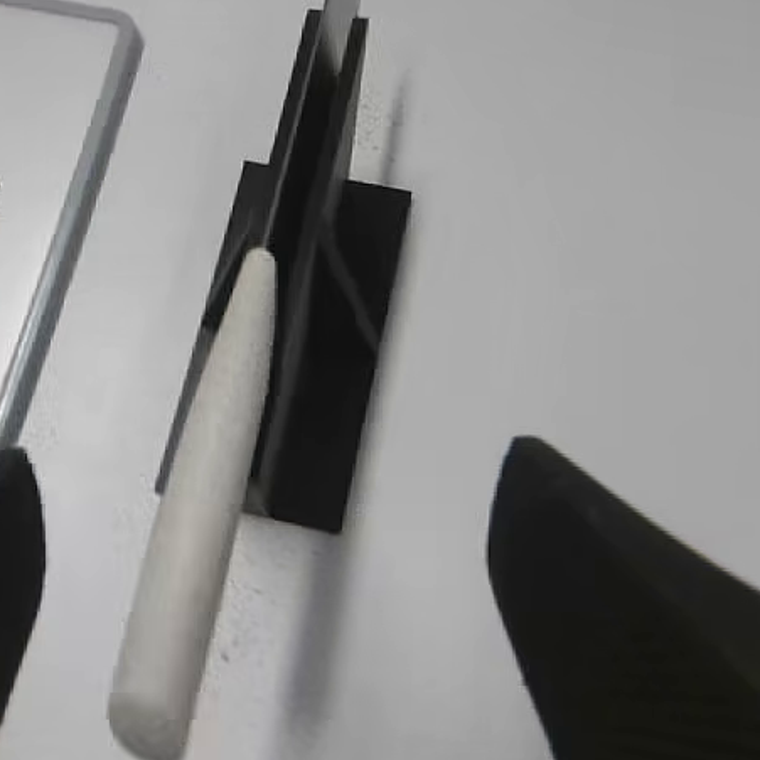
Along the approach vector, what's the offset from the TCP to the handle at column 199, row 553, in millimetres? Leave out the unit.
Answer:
57
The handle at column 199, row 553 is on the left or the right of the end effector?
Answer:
left
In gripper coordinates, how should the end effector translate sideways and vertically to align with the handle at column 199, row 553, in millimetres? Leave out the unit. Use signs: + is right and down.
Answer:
-16, 54
